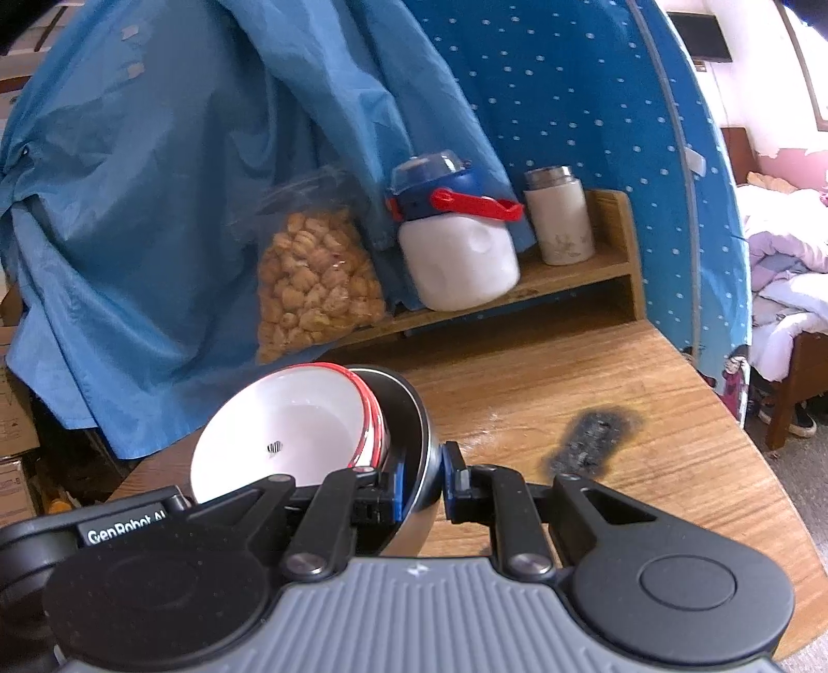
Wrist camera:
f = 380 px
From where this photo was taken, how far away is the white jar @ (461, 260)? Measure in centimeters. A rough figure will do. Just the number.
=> 35
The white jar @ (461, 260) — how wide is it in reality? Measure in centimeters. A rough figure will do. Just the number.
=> 11
